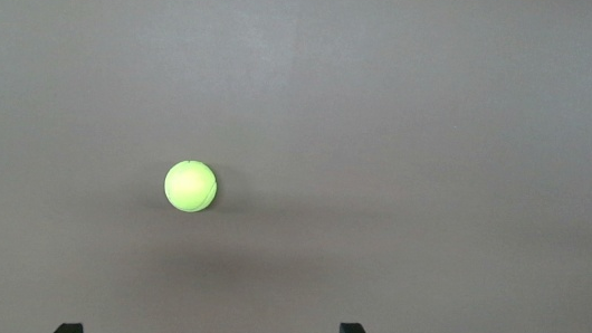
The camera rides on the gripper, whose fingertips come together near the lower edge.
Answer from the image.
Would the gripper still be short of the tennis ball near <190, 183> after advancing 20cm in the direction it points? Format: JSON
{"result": true}
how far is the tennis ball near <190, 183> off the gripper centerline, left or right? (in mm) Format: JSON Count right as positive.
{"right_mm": -52}
